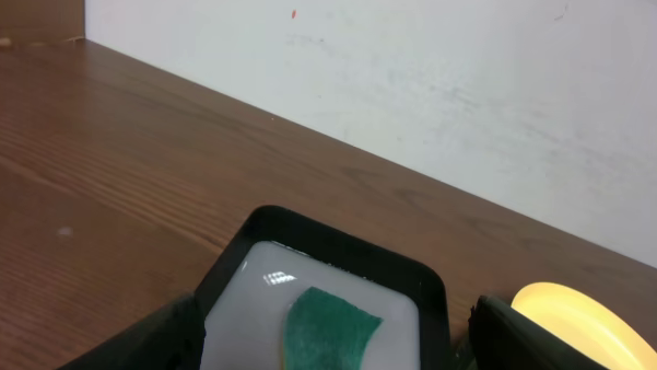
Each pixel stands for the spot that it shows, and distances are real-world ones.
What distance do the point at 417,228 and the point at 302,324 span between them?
0.26 meters

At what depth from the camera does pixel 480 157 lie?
0.57 m

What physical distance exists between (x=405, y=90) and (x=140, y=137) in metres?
0.38

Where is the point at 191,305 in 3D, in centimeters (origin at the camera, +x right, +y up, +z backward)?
(-3.4, -3.0, -8.9)

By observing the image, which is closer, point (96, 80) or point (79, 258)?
point (79, 258)

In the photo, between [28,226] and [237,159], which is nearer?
[28,226]

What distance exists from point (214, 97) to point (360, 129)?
0.817 feet

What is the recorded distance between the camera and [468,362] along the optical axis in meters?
0.29

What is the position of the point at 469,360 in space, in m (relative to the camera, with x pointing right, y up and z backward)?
(0.121, -0.150, -0.298)

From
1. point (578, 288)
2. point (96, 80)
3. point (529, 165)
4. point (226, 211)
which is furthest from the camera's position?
point (529, 165)

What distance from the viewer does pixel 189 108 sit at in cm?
53.9

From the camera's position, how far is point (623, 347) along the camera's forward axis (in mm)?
342

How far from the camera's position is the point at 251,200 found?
15.94 inches

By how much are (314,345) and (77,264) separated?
0.621 feet

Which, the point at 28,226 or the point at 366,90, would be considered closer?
the point at 28,226

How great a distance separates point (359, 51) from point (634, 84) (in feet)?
1.28

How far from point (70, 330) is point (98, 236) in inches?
3.44

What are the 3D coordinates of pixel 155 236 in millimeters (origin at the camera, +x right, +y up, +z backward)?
(-153, -46, -317)

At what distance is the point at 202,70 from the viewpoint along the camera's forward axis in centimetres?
60.5

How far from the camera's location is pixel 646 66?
466mm

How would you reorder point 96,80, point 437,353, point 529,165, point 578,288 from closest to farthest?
point 437,353 < point 578,288 < point 96,80 < point 529,165

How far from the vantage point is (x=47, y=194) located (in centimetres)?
31.9

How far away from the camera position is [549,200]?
1.916 ft
